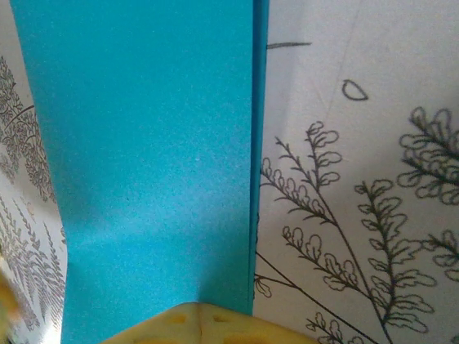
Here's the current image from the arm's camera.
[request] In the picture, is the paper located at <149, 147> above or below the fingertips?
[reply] above
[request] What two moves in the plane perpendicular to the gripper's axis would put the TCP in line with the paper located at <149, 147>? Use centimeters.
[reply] 1.4 cm left; 4.9 cm up
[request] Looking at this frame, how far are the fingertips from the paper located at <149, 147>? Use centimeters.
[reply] 5.2 cm
